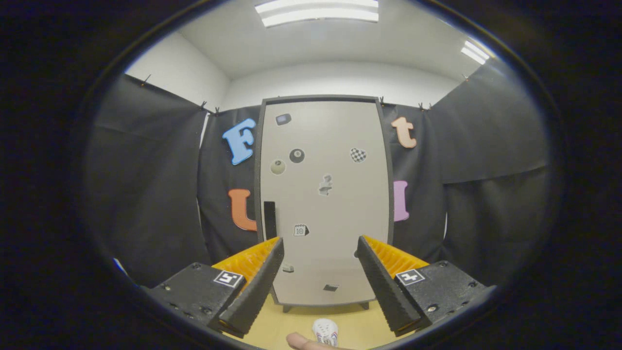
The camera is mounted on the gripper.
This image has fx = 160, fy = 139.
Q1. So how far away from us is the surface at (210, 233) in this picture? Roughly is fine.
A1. Around 99 centimeters

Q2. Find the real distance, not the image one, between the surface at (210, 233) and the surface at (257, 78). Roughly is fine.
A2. Around 189 centimeters

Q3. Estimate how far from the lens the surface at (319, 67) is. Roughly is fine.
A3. Around 135 centimeters

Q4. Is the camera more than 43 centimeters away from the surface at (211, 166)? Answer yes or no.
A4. Yes

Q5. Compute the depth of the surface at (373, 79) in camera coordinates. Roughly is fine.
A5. Around 129 centimeters

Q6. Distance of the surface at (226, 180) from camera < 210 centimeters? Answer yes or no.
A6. Yes

